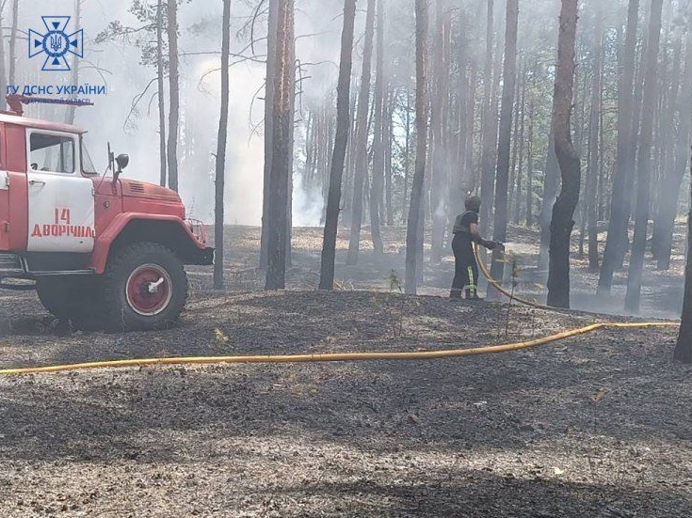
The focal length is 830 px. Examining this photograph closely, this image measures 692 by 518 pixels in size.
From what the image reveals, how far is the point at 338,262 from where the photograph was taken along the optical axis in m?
31.0

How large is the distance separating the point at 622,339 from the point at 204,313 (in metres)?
5.81

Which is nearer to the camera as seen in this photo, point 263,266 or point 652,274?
point 263,266

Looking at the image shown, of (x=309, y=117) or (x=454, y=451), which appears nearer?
(x=454, y=451)

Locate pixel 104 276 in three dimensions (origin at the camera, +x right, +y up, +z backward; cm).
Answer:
(-303, -22, -1039)

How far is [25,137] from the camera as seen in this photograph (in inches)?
386

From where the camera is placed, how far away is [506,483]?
4.91 metres

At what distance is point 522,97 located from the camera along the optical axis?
149 ft

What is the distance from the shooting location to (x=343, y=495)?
4.52 metres

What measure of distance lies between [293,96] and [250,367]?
65.8ft

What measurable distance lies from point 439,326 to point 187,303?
4.56 metres

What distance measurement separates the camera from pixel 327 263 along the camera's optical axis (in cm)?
1755

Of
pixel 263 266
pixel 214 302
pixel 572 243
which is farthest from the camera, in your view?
pixel 572 243

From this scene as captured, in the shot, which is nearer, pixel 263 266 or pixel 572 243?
pixel 263 266

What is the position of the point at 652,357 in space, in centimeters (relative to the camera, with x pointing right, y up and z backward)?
(343, -111, -923)

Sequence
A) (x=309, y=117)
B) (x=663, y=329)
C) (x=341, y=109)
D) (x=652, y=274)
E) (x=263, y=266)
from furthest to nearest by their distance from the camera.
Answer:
1. (x=309, y=117)
2. (x=652, y=274)
3. (x=263, y=266)
4. (x=341, y=109)
5. (x=663, y=329)

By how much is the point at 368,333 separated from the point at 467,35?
3056 centimetres

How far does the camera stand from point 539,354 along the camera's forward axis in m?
9.29

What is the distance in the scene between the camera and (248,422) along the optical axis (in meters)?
6.39

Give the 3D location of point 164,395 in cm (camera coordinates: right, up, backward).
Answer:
(-155, -117, -708)

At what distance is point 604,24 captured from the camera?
3814cm

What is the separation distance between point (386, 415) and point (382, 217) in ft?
143

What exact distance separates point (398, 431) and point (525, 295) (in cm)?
1507
